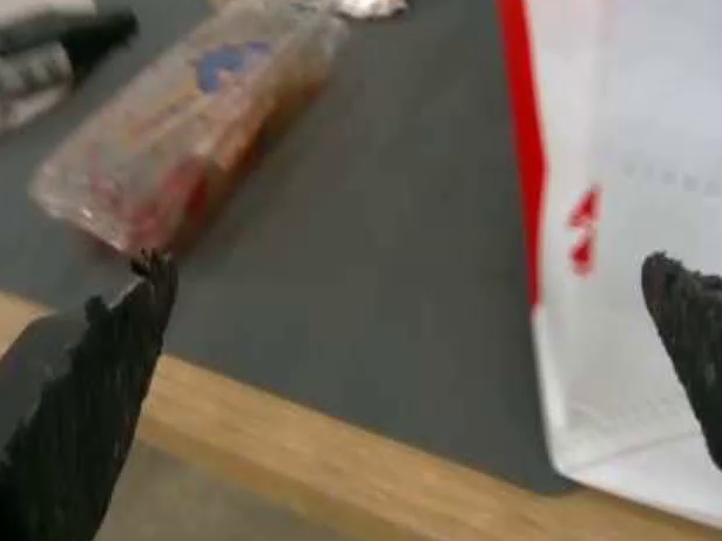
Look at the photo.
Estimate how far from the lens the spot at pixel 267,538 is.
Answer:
Estimated at 41.8in.
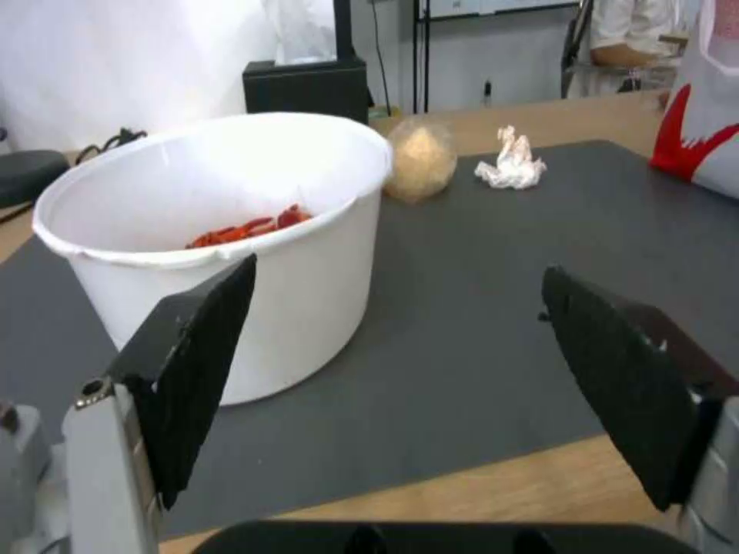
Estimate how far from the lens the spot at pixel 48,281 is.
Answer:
Estimated at 13.7in.
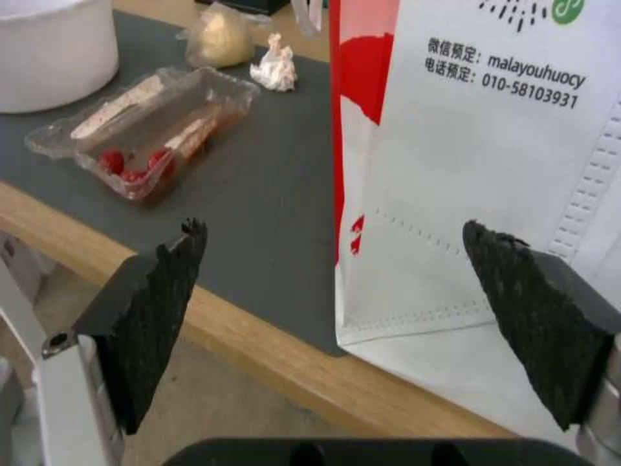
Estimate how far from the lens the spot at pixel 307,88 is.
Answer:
Estimated at 19.2in.
